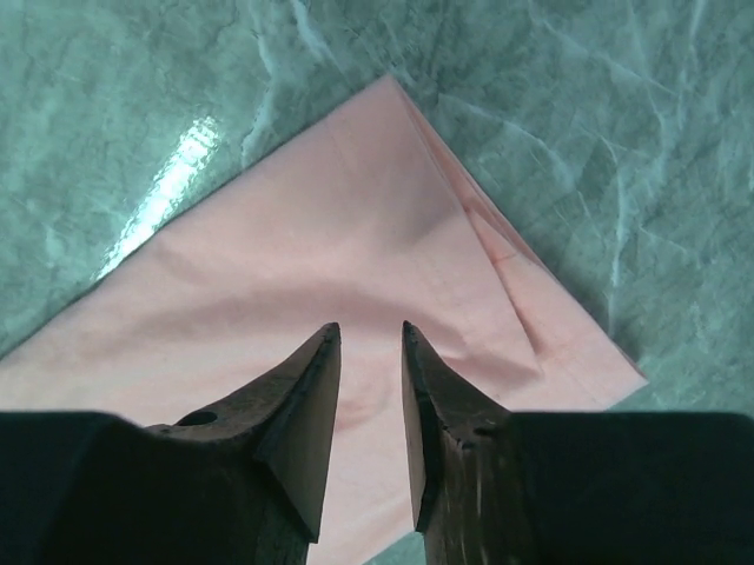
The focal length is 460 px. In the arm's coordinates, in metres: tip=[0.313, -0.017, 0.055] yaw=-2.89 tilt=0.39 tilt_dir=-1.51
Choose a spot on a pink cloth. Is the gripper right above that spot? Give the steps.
Pink cloth: at (362, 228)
Spot straight below the gripper: (365, 271)
Offset right in the picture ~ -0.001 m
Offset up in the picture ~ 0.019 m
Picture right, in the arm's axes = (cos(yaw), sin(yaw)) = (cos(-2.89), sin(-2.89)) = (-0.969, -0.249)
Picture up, in the arm's axes = (-sin(yaw), cos(yaw)) = (0.249, -0.969)
Move = offset right * picture right + offset up * picture up = -0.001 * (-0.969, -0.249) + 0.019 * (0.249, -0.969) = (0.006, -0.018) m
New position = tip + move = (0.313, -0.017) + (0.006, -0.018) = (0.319, -0.035) m
Length of the move = sqrt(0.006**2 + (-0.018)**2) = 0.019 m
Lined up (within 0.02 m)? 0.019 < 0.02, so yes
